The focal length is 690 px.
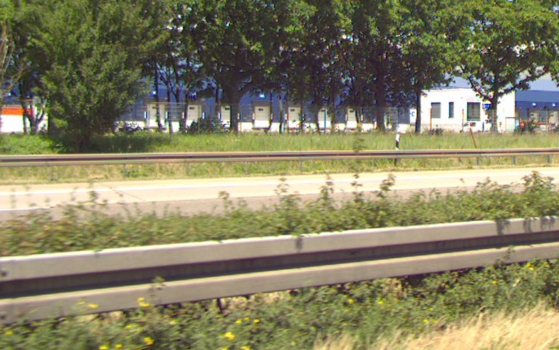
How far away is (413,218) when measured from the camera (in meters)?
4.36

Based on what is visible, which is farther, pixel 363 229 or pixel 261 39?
pixel 261 39

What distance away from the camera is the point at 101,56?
24.2m

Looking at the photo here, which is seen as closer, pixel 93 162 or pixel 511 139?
pixel 93 162

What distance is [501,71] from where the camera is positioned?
47337 mm

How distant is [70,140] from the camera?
25.3 metres

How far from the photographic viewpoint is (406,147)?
2573 cm

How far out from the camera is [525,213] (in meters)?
4.63

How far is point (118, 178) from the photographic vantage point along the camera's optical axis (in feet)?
65.4

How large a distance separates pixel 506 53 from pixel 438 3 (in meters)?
9.05

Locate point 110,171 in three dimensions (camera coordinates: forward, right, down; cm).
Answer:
(2331, -542, -16)

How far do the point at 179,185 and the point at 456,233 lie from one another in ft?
43.4

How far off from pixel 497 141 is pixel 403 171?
538 inches

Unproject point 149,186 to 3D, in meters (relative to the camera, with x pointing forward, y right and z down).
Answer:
(16.71, -3.00, 0.23)

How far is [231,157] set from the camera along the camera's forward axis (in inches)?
1035

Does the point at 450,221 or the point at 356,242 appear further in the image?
the point at 450,221

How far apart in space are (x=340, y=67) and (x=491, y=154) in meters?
24.7

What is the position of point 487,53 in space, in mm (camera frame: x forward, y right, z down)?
(44911, 14178, -7921)

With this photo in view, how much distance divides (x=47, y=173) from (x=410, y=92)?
3862 cm

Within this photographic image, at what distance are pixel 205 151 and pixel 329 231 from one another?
18.9 metres

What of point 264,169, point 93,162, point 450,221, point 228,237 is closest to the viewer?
point 228,237

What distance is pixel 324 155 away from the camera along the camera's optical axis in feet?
91.7

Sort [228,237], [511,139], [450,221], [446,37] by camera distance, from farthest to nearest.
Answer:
[446,37] > [511,139] > [450,221] > [228,237]
